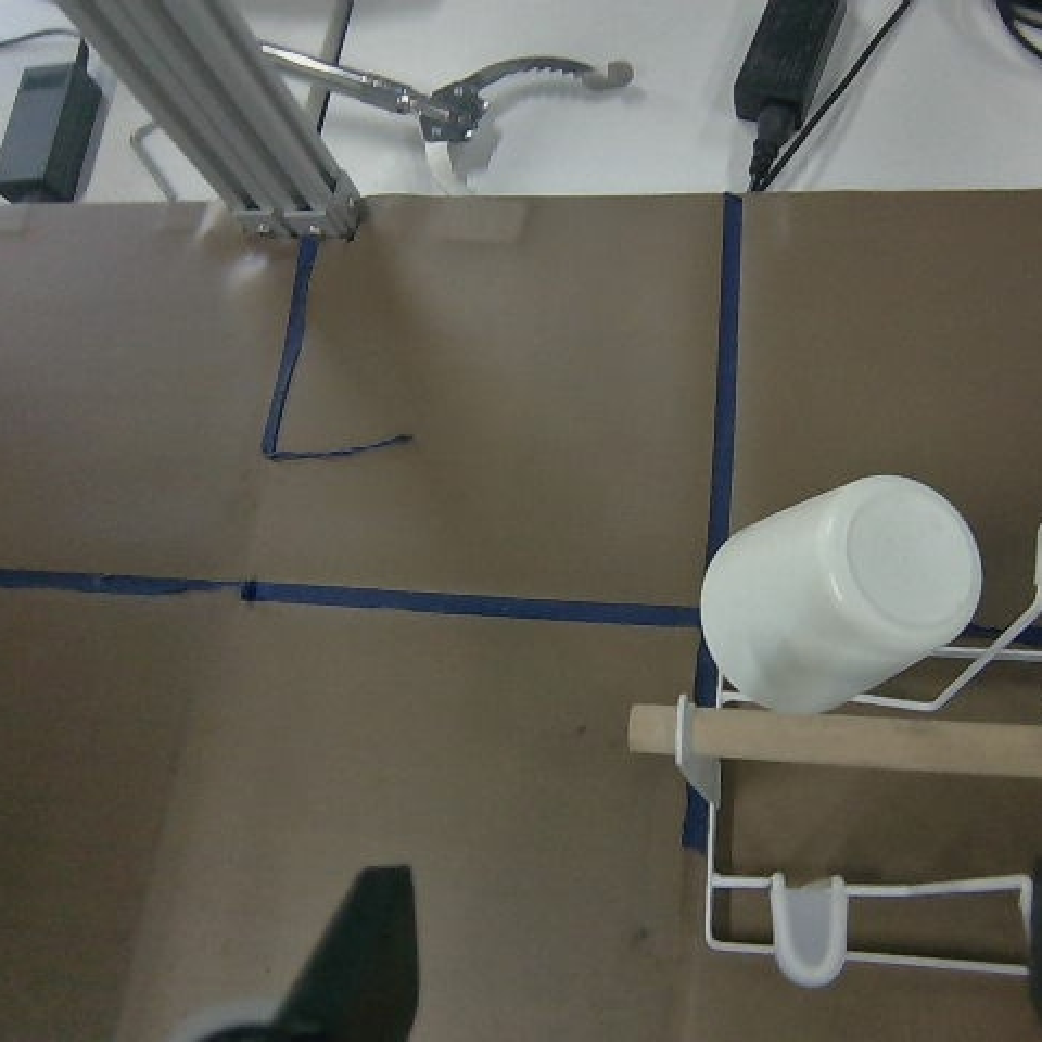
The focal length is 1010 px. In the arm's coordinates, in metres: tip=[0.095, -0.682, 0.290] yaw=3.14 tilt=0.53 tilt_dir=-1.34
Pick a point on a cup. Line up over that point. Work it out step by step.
Cup: at (823, 598)
Going straight down, the gripper lands at: (775, 927)
Gap right in the image ≈ 0.027 m
Gap up in the image ≈ 0.089 m
Image right, in the arm's axes = (cos(yaw), sin(yaw)) = (cos(3.14), sin(3.14)) = (-1.000, 0.002)
Image up, in the arm's axes = (-sin(yaw), cos(yaw)) = (-0.002, -1.000)
Move = gap right × image right + gap up × image up = 0.027 × (-1.000, 0.002) + 0.089 × (-0.002, -1.000) = (-0.027, -0.089) m
Target = tip + move = (0.095, -0.682) + (-0.027, -0.089) = (0.068, -0.771) m
Length of the move = √((-0.027)² + (-0.089)²) = 0.093 m
Lined up already (within 0.02 m)? 0.093 ≥ 0.02, so no
